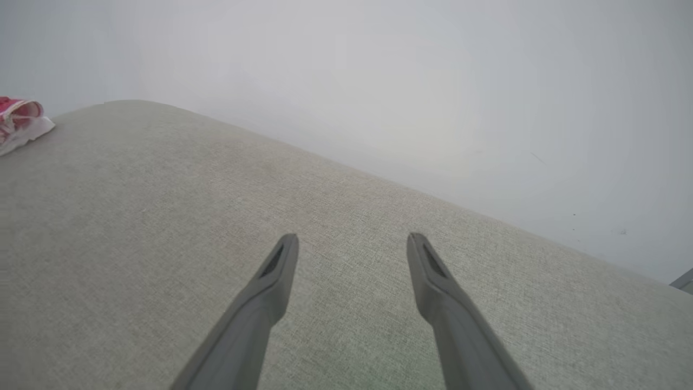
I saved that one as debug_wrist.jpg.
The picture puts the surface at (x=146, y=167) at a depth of thirty centimetres.
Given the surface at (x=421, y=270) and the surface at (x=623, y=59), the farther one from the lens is the surface at (x=623, y=59).
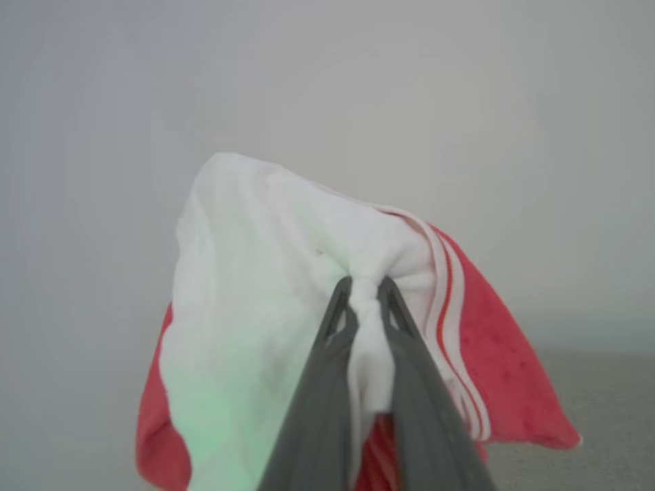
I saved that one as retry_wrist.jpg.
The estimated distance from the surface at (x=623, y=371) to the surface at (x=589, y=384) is five centimetres.
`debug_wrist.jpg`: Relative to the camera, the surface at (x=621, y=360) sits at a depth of seventeen centimetres.
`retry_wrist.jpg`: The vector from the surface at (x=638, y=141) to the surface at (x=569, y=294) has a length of twenty-four centimetres.
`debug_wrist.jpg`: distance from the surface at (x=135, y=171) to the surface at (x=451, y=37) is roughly forty centimetres
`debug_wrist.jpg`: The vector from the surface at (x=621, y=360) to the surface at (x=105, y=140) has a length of fifty-seven centimetres.
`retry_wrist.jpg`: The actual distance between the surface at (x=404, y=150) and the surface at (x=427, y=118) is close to five centimetres.
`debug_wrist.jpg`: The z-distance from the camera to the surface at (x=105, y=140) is thirty-five centimetres.
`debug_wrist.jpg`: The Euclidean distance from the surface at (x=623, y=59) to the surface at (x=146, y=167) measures fifty-three centimetres.
